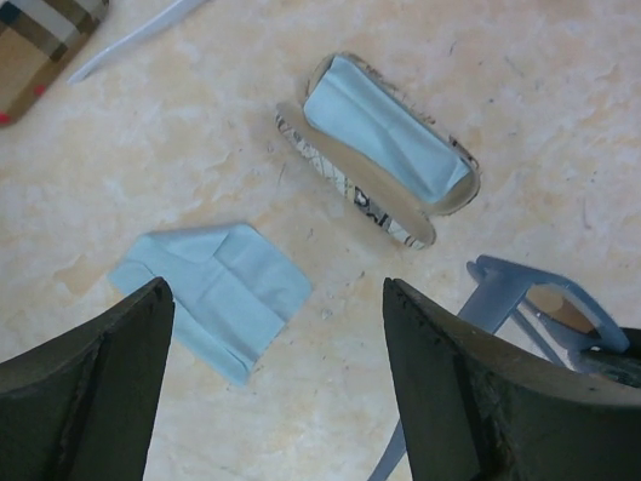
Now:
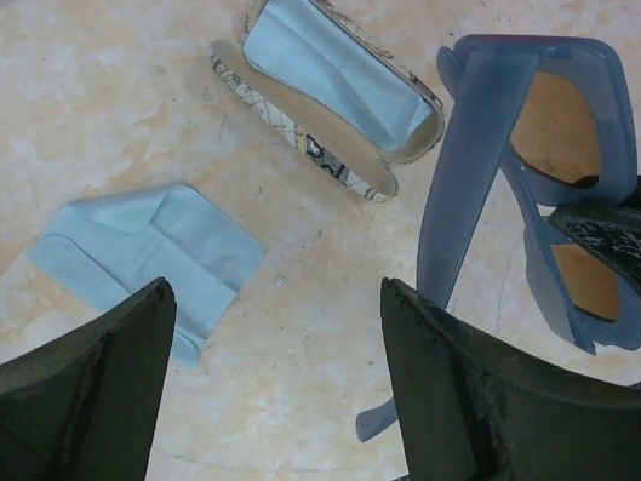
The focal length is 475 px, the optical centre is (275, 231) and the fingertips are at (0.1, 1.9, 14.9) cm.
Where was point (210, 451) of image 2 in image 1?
[252, 465]
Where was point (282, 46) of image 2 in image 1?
[338, 108]
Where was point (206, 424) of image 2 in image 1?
[250, 440]
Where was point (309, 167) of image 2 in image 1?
[356, 215]
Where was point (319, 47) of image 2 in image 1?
[370, 111]
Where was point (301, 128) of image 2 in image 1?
[350, 181]
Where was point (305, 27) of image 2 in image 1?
[359, 93]
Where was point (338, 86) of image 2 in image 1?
[386, 144]
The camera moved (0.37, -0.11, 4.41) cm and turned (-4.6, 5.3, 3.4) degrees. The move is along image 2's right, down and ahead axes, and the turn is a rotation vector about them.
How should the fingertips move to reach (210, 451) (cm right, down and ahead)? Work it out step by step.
Match in image 1: (252, 465)
Lens distortion: small
Without the rotation = (252, 465) rotated by (4.6, -5.3, -3.4) degrees = (222, 423)
Disparity in y = 423 - 451 = -28 px
Pixels from centre = 423 - 231 = 192 px
Depth = (focal length * move down - pixels from centre * move ahead) / disparity = (475 * (-0.11) - 192 * 4.41) / (-28) = (-52.25 - 846.72) / (-28) = -898.97 / (-28) = 32.1 cm
Right of the camera = (x - centre x) * depth / focal length = (210 - 275) * 32.1 / 475 = -4.4 cm
Down from the camera = (y - centre y) * depth / focal length = (451 - 231) * 32.1 / 475 = 14.9 cm
Offset = (right, down, depth) - fingertips = (-4.4, 14.9, 32.1) - (0.1, 1.9, 14.9) = (-4.5, 13.0, 17.2) cm
Is that point where the fingertips would close? no
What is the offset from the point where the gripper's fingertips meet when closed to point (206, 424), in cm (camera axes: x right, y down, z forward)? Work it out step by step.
Match in image 1: (250, 440)
Lens distortion: small
Without the rotation = (250, 440) rotated by (4.6, -5.3, -3.4) degrees = (218, 400)
Disparity in y = 400 - 424 = -24 px
Pixels from centre = 400 - 231 = 169 px
Depth = (focal length * move down - pixels from centre * move ahead) / disparity = (475 * (-0.11) - 169 * 4.41) / (-24) = (-52.25 - 745.29) / (-24) = -797.54 / (-24) = 33.2 cm
Right of the camera = (x - centre x) * depth / focal length = (206 - 275) * 33.2 / 475 = -4.8 cm
Down from the camera = (y - centre y) * depth / focal length = (424 - 231) * 33.2 / 475 = 13.5 cm
Offset = (right, down, depth) - fingertips = (-4.8, 13.5, 33.2) - (0.1, 1.9, 14.9) = (-4.9, 11.6, 18.3) cm
Is that point where the fingertips would close? no
